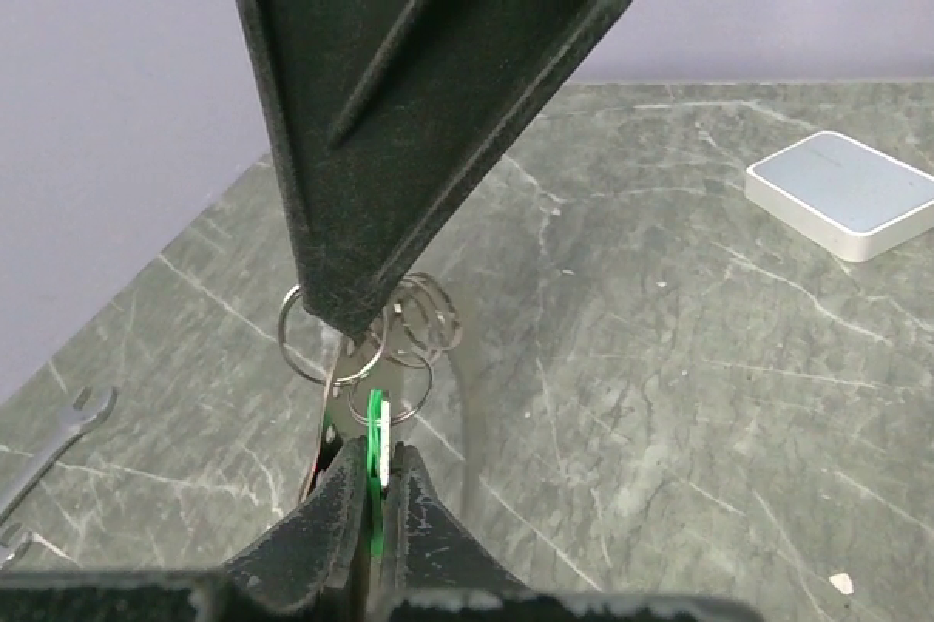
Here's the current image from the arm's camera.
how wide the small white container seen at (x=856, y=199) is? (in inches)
4.3 inches.

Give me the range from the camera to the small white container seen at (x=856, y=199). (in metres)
0.416 metres.

